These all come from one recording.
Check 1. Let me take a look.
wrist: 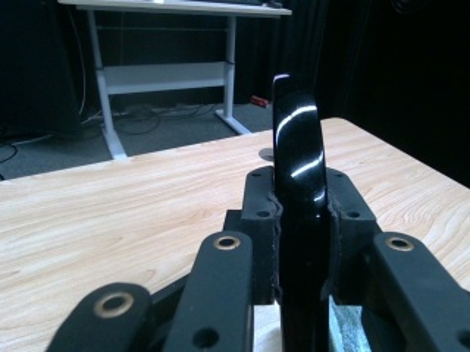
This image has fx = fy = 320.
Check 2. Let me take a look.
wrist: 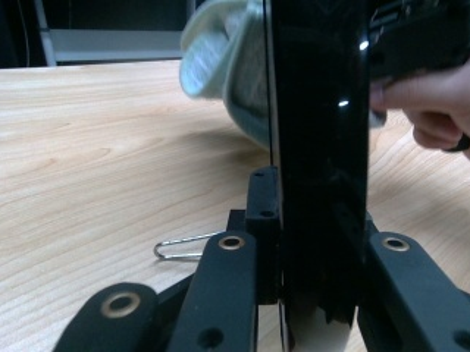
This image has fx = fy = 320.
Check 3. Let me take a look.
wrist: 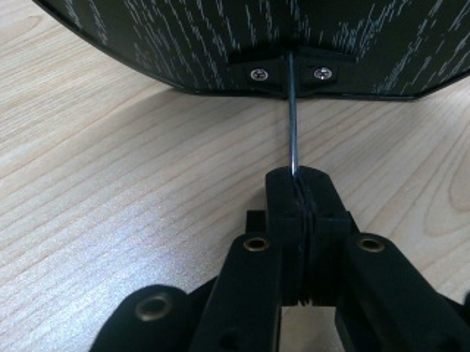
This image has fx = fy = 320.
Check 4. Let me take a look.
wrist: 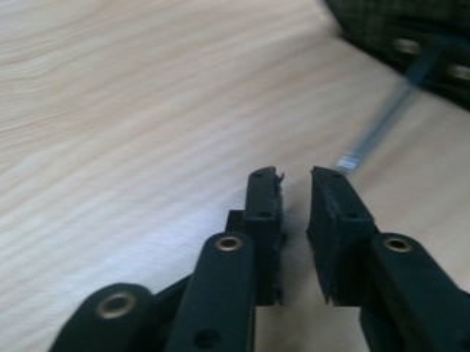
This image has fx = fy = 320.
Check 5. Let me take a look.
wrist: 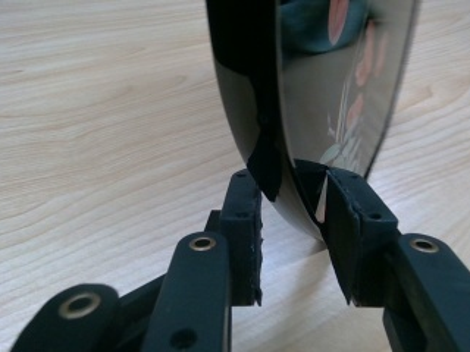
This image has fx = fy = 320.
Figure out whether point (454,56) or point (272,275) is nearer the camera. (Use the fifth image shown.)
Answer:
point (272,275)
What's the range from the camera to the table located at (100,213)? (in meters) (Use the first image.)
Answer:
approx. 0.405 meters
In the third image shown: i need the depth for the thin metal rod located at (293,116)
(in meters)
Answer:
approx. 0.102 meters
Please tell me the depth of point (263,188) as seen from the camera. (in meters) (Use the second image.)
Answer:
approx. 0.098 meters
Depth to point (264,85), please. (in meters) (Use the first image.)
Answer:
approx. 2.349 meters
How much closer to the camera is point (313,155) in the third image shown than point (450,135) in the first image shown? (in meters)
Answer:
0.695 meters
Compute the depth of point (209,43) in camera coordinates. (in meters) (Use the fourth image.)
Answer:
approx. 0.162 meters
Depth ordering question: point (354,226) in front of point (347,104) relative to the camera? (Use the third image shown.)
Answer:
yes
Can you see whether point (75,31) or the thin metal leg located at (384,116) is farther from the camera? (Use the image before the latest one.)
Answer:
point (75,31)
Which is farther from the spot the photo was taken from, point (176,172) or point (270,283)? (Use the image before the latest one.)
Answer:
point (176,172)
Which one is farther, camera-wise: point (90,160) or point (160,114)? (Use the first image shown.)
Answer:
point (160,114)
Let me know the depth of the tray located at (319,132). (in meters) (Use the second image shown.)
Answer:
approx. 0.058 meters
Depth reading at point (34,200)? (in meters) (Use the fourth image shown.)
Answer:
approx. 0.121 meters
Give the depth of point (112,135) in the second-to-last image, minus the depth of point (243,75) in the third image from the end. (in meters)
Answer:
0.032 meters
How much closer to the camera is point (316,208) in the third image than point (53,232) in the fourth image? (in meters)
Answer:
0.038 meters
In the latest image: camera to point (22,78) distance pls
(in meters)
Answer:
approx. 0.257 meters
